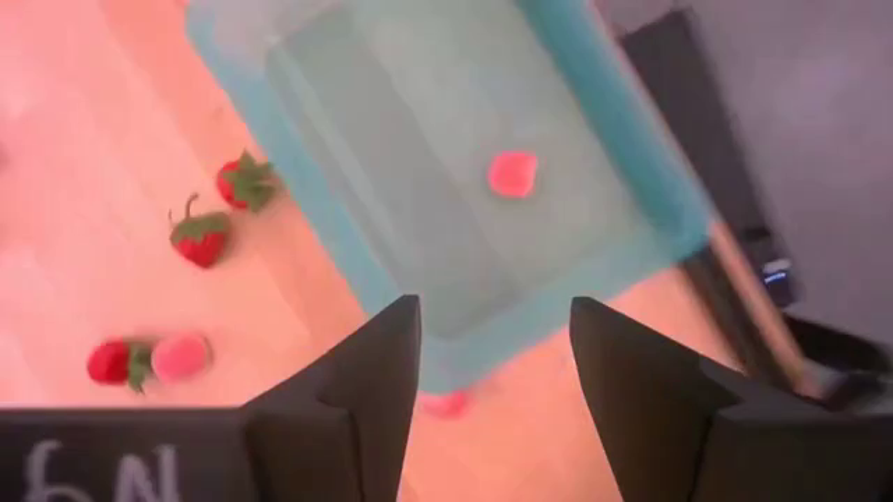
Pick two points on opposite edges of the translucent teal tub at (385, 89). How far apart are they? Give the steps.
True span ≈ 21.7 cm
Edge pixels: (303, 210), (605, 32)
Span in pixels = √((605 − 303)² + (210 − 32)²) = 351 px
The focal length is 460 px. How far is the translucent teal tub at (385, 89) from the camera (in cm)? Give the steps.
Distance from the camera = focal length × true span / span in pixels = 460 × 21.7 / 351 = 28.4 cm
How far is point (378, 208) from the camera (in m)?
0.312
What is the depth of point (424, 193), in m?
0.310
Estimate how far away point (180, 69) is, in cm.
30.7
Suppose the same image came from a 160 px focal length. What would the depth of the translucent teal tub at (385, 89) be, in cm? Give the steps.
Distance from the camera = focal length × true span / span in pixels = 160 × 21.7 / 351 = 9.9 cm
